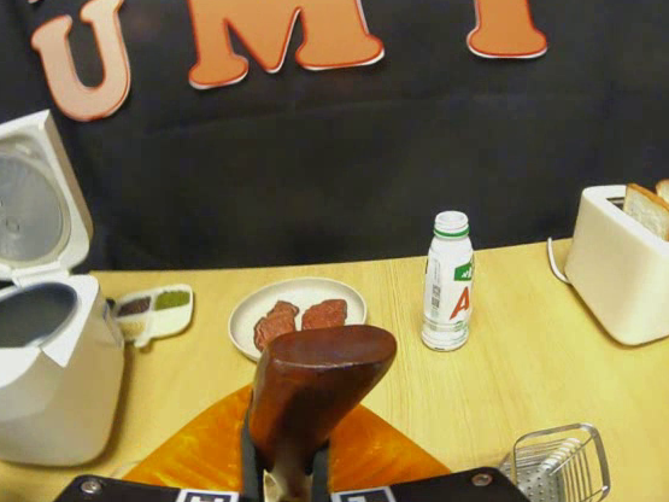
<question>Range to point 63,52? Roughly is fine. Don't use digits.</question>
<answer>fifty-five centimetres</answer>
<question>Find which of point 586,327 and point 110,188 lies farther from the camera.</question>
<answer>point 110,188</answer>
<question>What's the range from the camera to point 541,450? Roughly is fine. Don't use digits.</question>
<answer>twenty-nine centimetres</answer>
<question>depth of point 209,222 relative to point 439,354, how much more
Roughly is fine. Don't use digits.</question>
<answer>twenty-nine centimetres</answer>
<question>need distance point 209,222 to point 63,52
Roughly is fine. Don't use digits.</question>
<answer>fifty-three centimetres</answer>
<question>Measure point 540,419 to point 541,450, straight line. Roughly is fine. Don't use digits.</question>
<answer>five centimetres</answer>
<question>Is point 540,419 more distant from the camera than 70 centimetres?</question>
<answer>no</answer>
